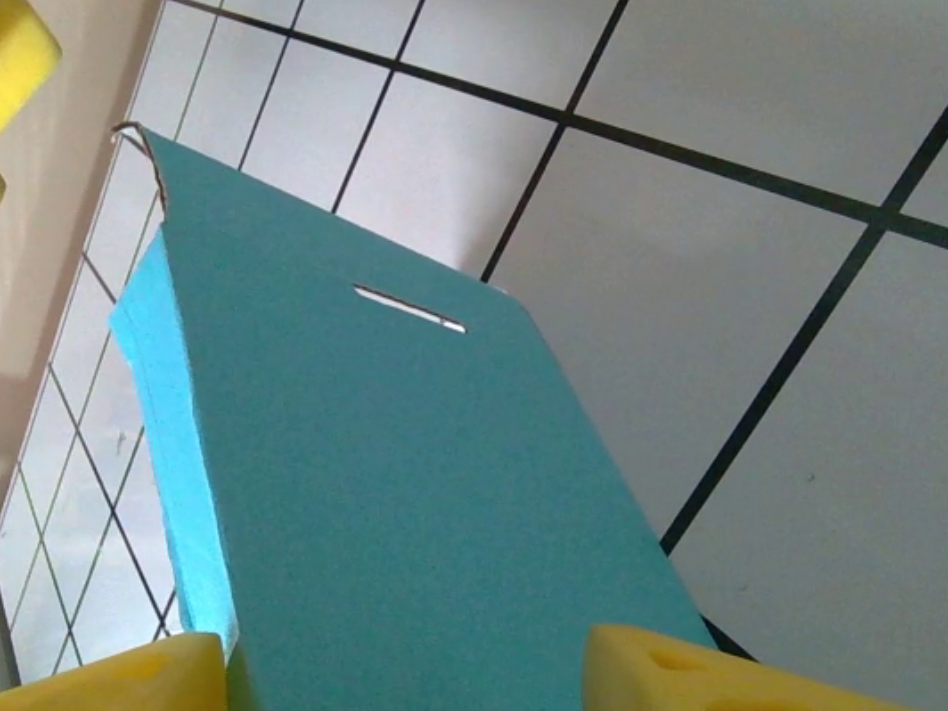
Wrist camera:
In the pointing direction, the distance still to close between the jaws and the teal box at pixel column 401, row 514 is 32 mm.
